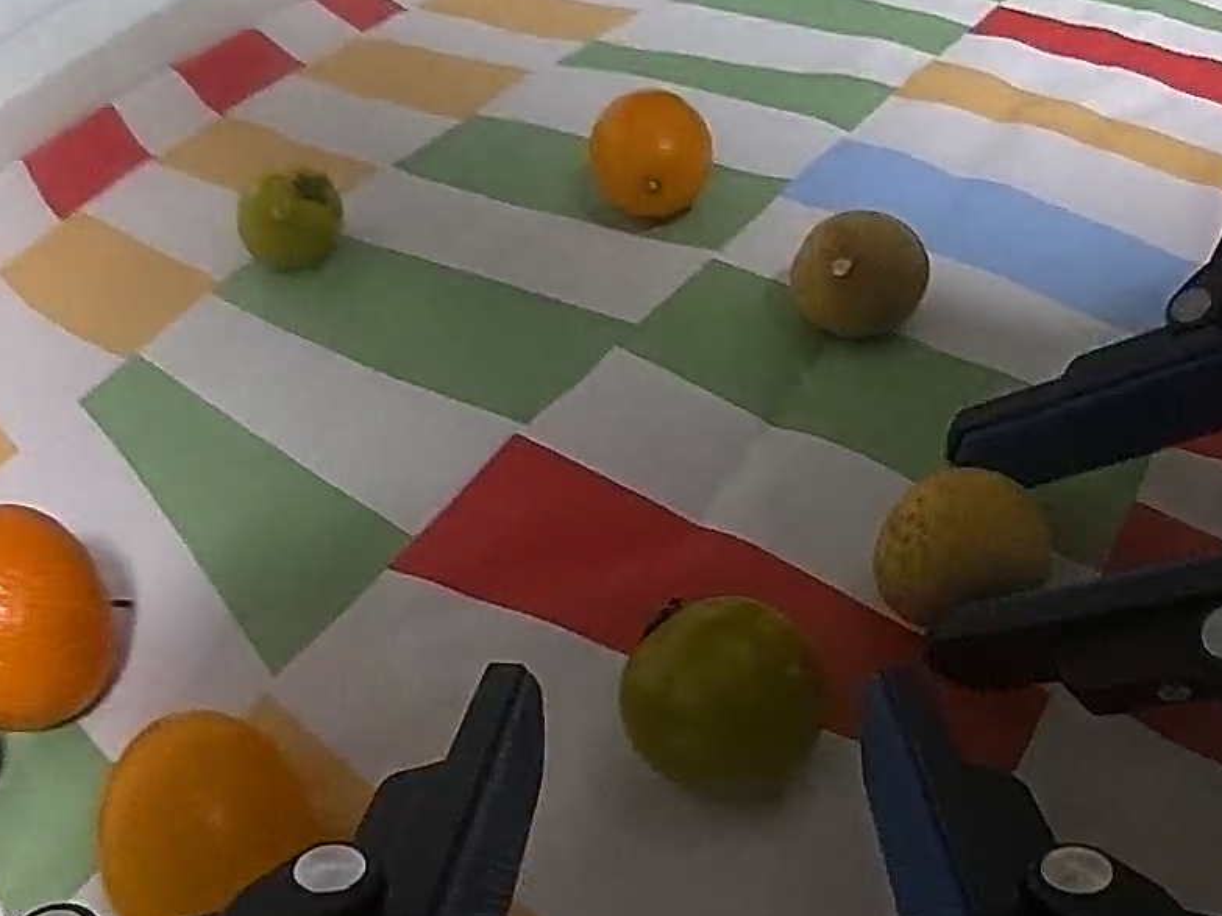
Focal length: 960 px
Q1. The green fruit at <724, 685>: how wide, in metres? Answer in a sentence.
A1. The real-world width of the green fruit at <724, 685> is close to 0.028 m.

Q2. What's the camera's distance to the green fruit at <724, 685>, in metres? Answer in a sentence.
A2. The distance from the camera to the green fruit at <724, 685> is 0.123 m.

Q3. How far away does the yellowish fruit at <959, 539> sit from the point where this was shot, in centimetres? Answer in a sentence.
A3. Looking through the camera, the yellowish fruit at <959, 539> is about 13.8 cm away.

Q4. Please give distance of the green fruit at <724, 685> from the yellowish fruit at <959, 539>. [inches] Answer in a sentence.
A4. A string stretched from the green fruit at <724, 685> to the yellowish fruit at <959, 539> would measure 1.6 in.

